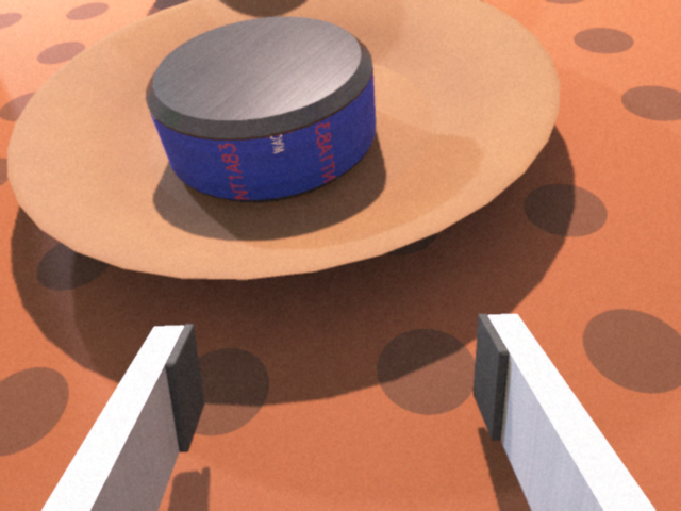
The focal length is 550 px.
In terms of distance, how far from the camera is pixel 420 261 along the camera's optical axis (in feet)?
0.588

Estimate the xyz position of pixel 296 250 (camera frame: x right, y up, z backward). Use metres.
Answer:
(-0.013, 0.001, -0.163)

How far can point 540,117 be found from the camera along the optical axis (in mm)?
188

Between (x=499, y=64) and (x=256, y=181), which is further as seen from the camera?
(x=499, y=64)

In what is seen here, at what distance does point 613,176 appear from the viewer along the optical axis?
199 mm

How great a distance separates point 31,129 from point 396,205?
14.7 centimetres

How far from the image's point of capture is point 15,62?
31.2cm

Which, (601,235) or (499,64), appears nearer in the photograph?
(601,235)

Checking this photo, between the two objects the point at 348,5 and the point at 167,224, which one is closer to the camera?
the point at 167,224

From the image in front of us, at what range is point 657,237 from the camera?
177 mm

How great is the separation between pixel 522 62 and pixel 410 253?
9.8 centimetres

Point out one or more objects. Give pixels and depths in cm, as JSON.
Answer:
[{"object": "can", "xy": [265, 108], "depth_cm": 17.9}, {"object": "plate", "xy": [407, 187], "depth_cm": 19.4}]

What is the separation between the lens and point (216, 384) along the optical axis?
0.154m

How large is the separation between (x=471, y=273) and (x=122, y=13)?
0.296 meters

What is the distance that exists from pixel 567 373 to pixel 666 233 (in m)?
0.067

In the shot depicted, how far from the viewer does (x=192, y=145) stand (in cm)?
18.3

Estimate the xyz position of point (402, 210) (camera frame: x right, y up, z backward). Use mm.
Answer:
(20, 15, -177)

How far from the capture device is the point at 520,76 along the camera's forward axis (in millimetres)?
214
